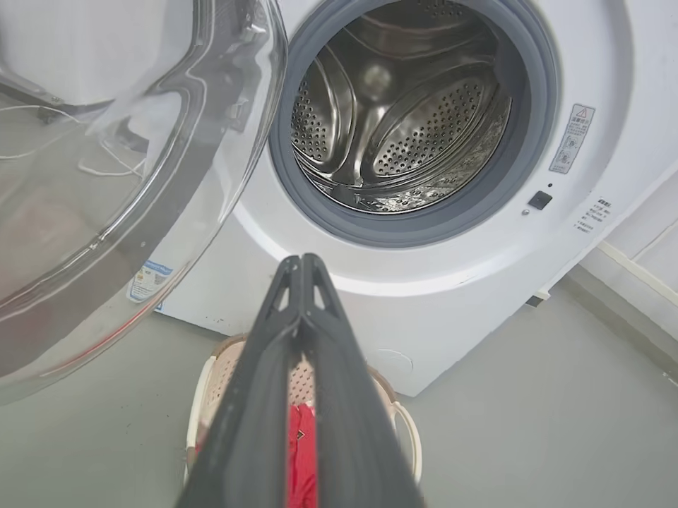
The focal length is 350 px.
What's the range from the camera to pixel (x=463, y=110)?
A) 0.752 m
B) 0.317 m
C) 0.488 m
A
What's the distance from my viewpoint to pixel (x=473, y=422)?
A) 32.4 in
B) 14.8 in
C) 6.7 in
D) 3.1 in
A
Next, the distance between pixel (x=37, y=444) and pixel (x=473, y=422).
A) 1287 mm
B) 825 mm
B
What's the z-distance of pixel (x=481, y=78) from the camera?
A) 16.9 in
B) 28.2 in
B
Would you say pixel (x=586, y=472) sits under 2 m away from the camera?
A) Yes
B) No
A
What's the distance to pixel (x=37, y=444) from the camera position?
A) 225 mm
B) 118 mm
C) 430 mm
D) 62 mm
C
